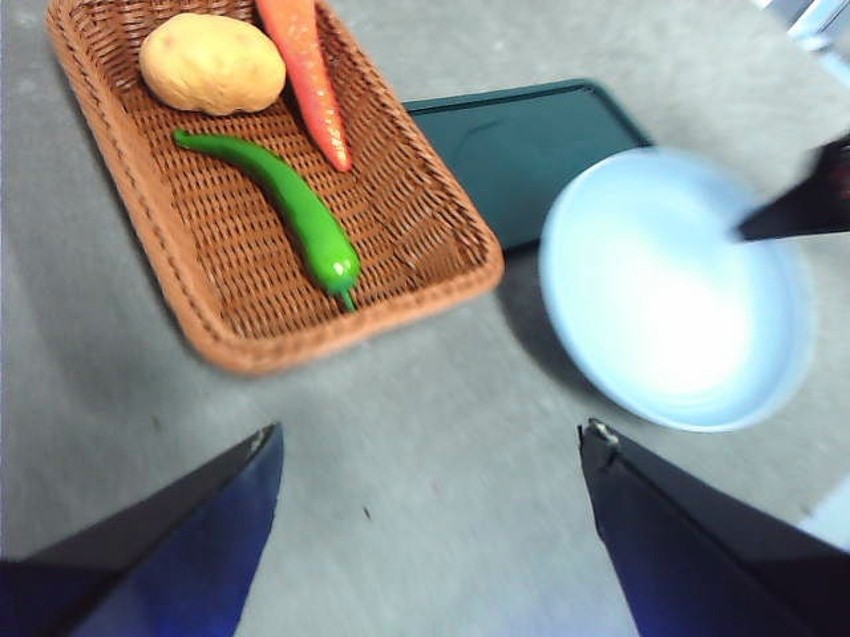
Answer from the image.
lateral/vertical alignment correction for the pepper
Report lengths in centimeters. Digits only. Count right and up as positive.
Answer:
(-9.2, 0.8)
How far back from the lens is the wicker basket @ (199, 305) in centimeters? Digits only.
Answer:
29.3
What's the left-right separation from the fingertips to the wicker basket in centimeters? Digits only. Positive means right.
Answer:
-11.4
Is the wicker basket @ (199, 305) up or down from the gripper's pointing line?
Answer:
down
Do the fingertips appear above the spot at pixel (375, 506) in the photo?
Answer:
yes
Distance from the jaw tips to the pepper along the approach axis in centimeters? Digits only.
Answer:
26.5
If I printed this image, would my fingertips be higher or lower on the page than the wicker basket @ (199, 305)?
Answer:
lower
